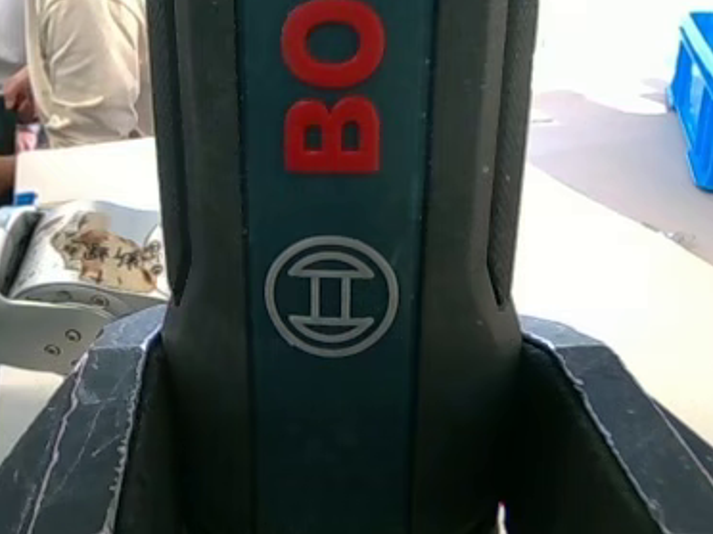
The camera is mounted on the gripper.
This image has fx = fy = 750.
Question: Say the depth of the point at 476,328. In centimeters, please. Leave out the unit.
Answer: 7

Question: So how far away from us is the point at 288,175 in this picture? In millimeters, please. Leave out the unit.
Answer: 64

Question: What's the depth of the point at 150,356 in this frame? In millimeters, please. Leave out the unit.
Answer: 73

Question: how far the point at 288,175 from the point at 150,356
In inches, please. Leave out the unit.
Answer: 1

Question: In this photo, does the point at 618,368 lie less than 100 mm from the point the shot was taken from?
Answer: yes

